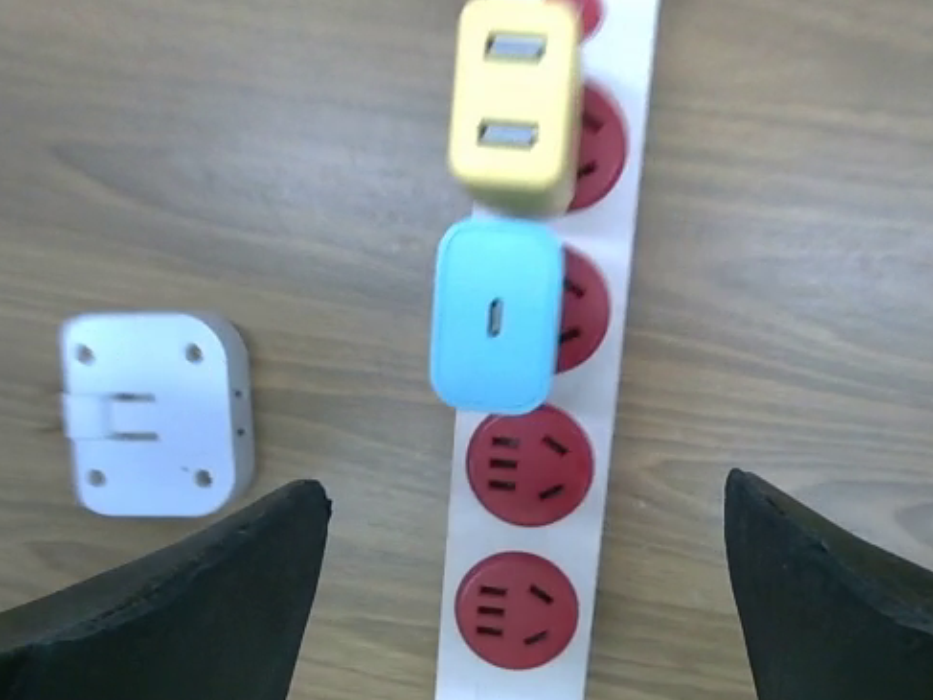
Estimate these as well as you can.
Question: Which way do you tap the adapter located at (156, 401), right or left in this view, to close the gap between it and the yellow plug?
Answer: right

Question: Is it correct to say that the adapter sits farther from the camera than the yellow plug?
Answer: yes

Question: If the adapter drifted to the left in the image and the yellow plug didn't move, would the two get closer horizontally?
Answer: no

